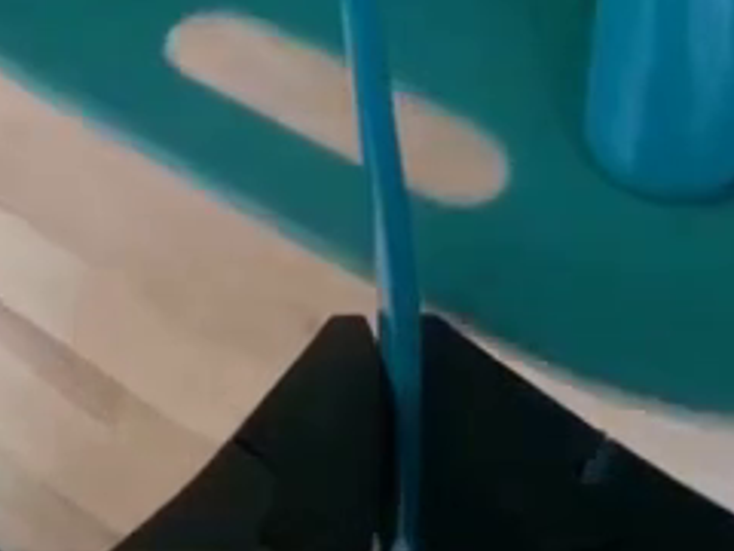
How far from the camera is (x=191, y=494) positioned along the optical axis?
0.221 feet

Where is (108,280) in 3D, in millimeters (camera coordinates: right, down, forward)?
(-75, 1, 283)

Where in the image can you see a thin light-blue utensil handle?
(371, 87)

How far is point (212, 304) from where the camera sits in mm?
265

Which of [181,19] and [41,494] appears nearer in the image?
[181,19]

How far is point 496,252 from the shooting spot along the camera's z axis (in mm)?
113

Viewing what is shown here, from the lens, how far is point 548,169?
0.120 metres

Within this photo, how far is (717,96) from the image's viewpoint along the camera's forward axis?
0.366ft

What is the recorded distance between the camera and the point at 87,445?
1.139 ft

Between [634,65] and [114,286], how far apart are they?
20.0 centimetres

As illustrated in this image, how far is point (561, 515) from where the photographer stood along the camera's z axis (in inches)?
2.61

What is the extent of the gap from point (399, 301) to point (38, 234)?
0.696 ft

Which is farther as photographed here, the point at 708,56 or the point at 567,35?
the point at 567,35

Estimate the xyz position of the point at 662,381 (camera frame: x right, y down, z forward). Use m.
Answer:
(0.029, 0.010, 0.101)

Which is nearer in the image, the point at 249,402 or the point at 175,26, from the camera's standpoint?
the point at 175,26

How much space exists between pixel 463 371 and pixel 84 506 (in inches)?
12.58

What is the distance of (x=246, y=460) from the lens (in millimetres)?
72

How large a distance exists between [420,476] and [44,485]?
328 mm
